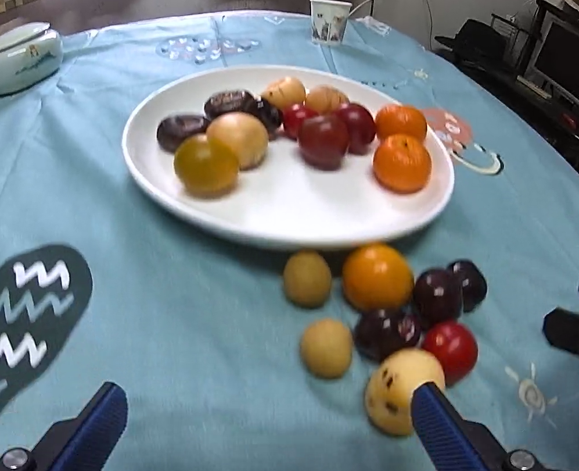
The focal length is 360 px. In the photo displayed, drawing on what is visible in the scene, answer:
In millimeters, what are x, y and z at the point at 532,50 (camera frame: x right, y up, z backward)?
(1089, 871, -1169)

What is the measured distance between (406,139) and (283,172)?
9.6 centimetres

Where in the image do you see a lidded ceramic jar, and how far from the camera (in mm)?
(20,59), 348 mm

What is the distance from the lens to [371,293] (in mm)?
176

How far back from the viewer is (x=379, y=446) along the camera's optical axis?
0.139 metres

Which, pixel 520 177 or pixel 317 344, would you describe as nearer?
pixel 317 344

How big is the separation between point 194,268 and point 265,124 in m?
0.136

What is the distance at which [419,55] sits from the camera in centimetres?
56.1

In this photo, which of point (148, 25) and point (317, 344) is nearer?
point (317, 344)

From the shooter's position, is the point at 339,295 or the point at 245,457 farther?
the point at 339,295

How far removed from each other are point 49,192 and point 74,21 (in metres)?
1.050

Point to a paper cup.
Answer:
(330, 21)

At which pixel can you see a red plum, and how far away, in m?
[451,350], 0.152 m

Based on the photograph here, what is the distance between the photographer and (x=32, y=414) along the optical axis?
123 mm

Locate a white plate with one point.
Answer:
[284, 217]

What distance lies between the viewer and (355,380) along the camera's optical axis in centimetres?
16.2

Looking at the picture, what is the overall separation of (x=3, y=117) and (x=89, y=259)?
12.31 inches

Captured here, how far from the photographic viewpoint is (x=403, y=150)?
0.249m

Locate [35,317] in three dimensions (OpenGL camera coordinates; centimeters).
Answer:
(-14.1, -4.1, -15.8)

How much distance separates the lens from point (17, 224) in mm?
205

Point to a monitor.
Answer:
(575, 59)

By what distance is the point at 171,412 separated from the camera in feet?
0.457

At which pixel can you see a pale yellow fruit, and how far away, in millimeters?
(395, 390), 131 millimeters
